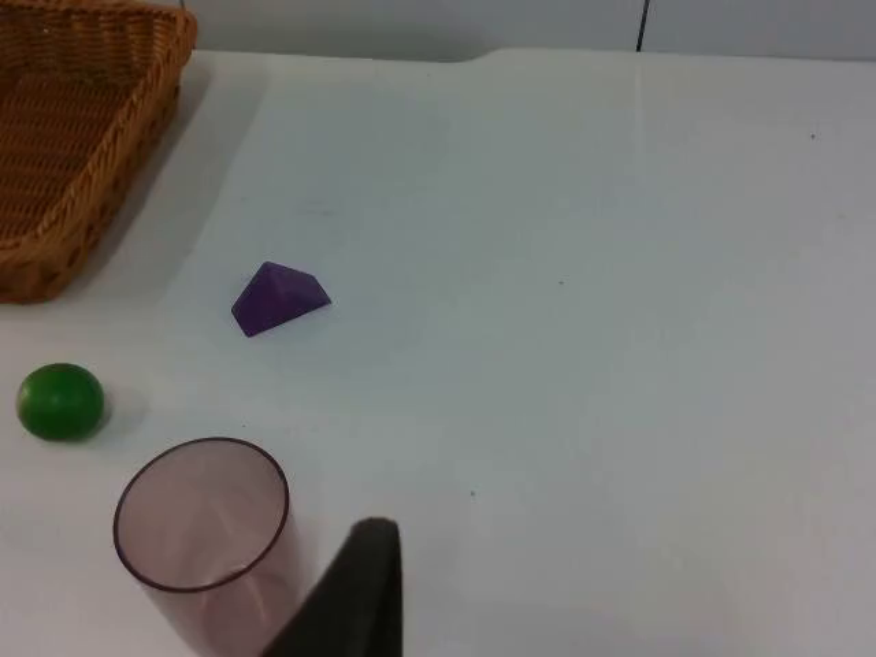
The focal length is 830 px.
### What's the physical length of the purple block? I need it in cm.
5.7

### How much is the width of the purple block? I need it in cm.
3.9

### How far back from the lens is the green ball? I need it in cm.
44.7

